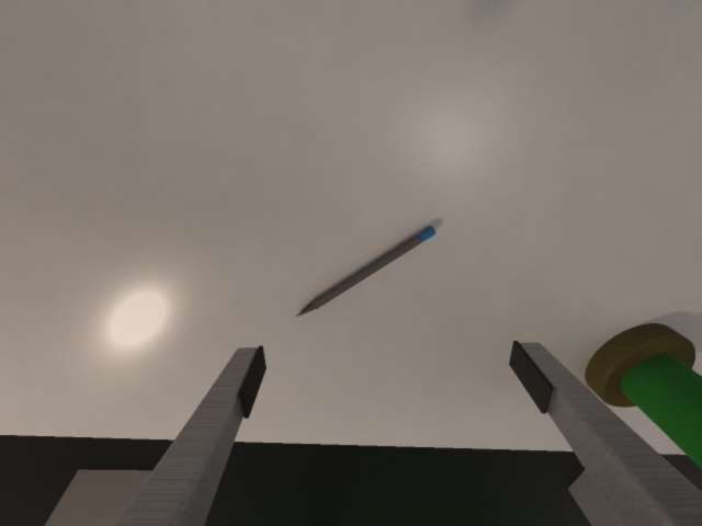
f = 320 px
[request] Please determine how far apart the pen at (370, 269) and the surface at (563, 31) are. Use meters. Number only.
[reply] 0.173
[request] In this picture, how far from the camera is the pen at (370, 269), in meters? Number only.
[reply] 0.224
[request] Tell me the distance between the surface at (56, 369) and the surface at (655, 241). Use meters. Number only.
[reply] 0.465
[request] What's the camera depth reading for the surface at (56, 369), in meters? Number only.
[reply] 0.241
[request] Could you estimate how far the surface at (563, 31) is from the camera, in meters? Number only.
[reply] 0.176
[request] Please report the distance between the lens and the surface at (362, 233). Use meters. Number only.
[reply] 0.218
